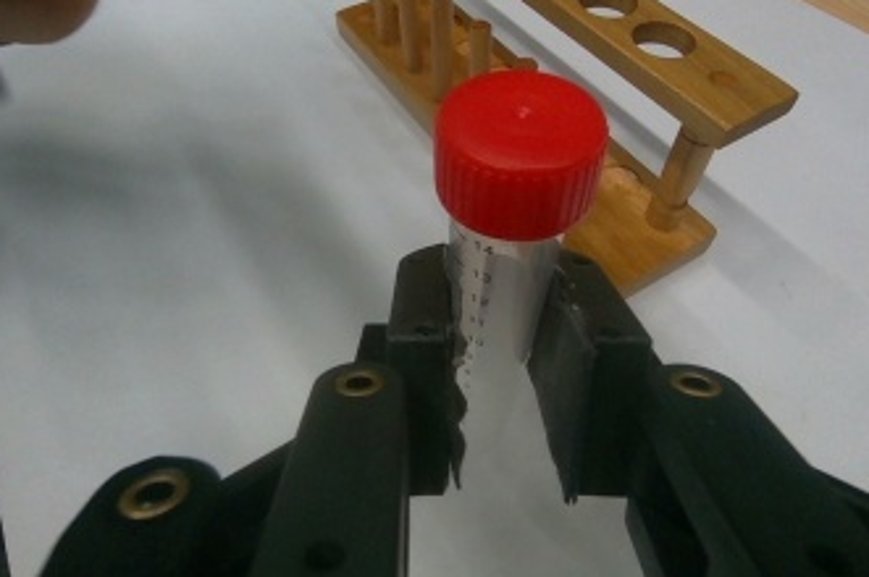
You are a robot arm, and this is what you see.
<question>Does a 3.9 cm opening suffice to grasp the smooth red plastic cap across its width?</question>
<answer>Yes</answer>
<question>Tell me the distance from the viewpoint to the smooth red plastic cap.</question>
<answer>5.7 cm</answer>
